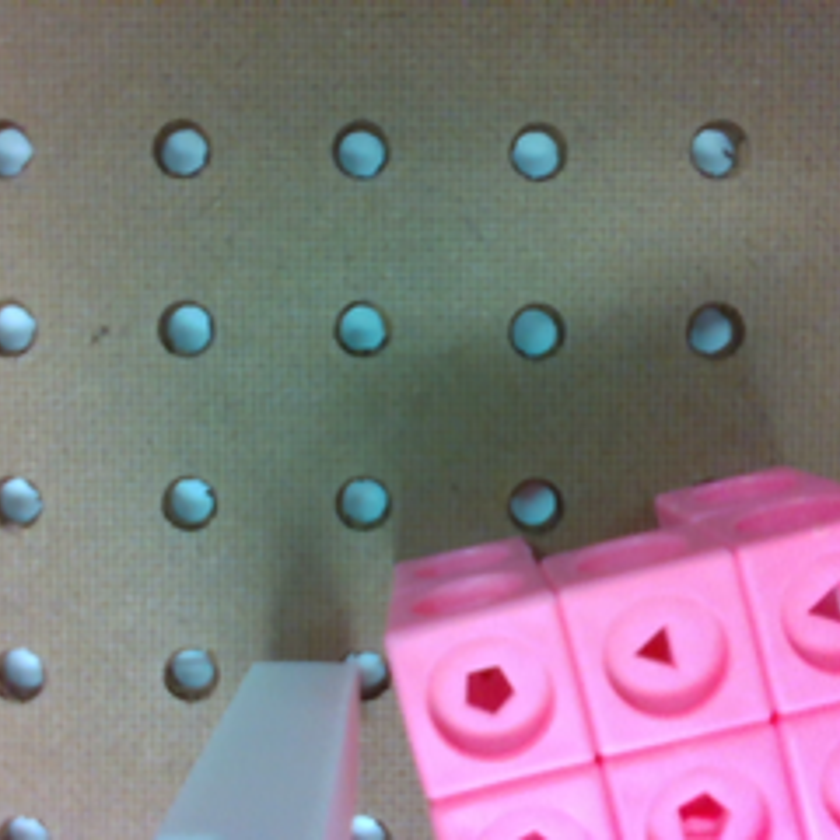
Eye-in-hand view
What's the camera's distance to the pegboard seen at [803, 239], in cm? roughly 15.3 centimetres
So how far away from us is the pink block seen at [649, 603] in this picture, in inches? roughly 4.6 inches
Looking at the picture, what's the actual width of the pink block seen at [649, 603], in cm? roughly 1.9 centimetres
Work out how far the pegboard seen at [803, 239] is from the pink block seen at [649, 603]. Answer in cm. roughly 6.5 centimetres
